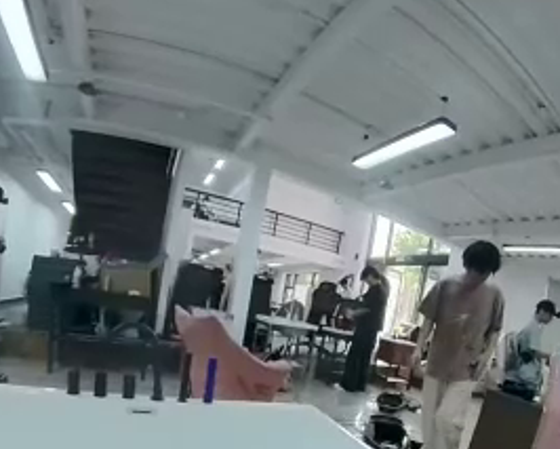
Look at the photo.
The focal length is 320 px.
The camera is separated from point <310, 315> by 16ft.
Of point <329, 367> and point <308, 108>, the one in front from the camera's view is point <308, 108>.
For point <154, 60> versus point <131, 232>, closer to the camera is point <154, 60>.
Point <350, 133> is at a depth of 12ft.
